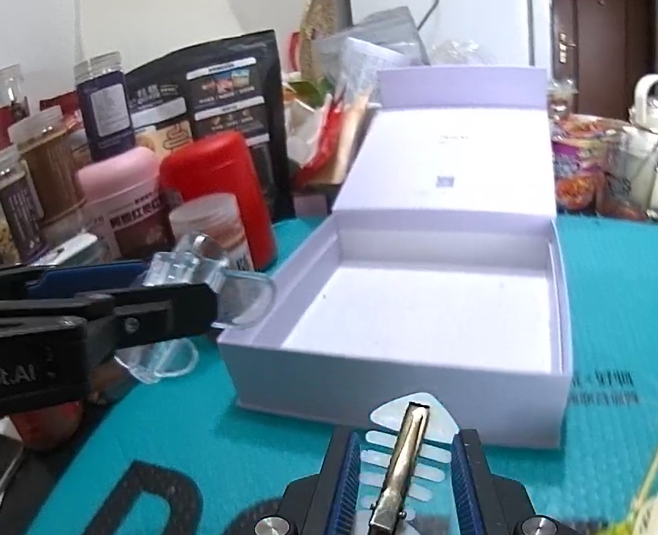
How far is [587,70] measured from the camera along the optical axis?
313.4 cm

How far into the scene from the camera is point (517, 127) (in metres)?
0.49

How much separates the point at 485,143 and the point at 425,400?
42.0cm

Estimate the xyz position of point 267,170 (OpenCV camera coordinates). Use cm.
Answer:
(-7.9, -12.3, 55.9)

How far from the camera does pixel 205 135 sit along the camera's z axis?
522 millimetres

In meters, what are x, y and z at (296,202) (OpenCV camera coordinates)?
(-0.044, -0.086, 0.593)

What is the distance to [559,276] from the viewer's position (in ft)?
1.01

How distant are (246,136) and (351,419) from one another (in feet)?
1.26

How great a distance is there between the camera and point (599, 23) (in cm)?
289.2

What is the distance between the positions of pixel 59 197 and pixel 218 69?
25.1 centimetres

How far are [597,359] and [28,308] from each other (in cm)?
33.8

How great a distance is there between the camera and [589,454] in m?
0.22

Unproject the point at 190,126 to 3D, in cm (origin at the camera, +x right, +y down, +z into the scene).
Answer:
(-17.2, -17.3, 51.8)

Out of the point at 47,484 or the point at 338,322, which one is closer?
the point at 47,484

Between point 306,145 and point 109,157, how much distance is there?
0.820ft

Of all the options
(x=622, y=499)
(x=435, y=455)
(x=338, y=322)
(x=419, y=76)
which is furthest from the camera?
(x=419, y=76)

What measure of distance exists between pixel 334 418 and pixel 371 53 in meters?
0.58

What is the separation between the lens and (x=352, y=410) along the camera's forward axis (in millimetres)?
272

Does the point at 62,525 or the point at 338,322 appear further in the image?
the point at 338,322

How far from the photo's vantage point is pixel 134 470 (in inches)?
10.70

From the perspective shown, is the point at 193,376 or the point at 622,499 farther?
the point at 193,376

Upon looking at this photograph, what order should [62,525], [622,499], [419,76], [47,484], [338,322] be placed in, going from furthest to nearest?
[419,76], [338,322], [47,484], [62,525], [622,499]

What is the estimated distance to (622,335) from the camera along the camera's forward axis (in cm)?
30.1
